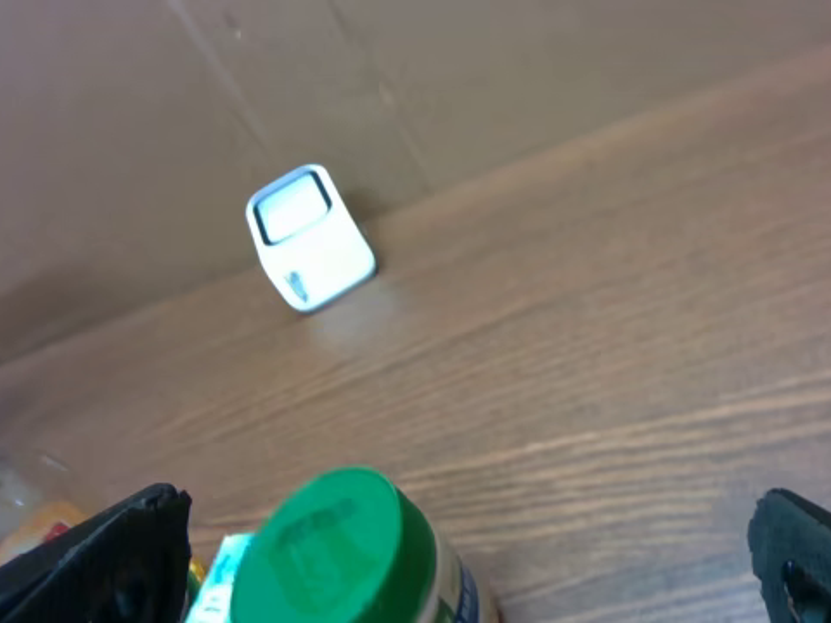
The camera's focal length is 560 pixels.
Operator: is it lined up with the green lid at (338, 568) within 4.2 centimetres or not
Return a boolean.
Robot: false
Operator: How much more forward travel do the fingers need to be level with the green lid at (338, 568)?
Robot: approx. 55 millimetres
